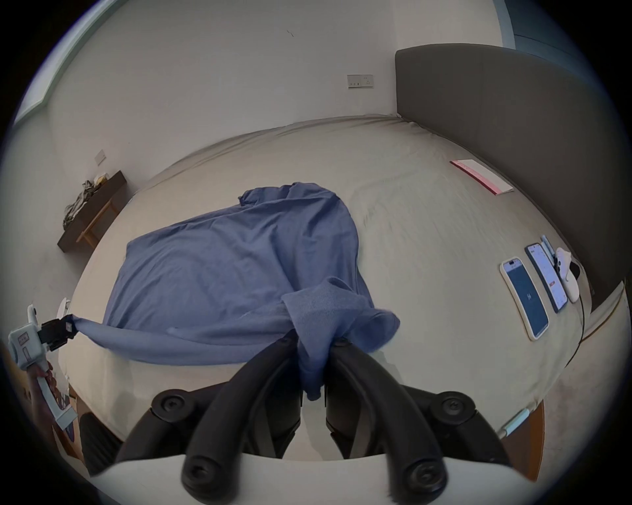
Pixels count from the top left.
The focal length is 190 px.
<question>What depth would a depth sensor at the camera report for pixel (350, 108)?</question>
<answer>Around 100.1 cm.</answer>
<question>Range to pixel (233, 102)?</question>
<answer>Around 86.3 cm.</answer>
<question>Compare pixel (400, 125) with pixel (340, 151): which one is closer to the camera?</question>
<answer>Pixel (340, 151).</answer>
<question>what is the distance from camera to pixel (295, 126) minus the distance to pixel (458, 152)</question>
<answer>Around 40.3 cm.</answer>
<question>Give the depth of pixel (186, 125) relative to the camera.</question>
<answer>Around 88.0 cm.</answer>
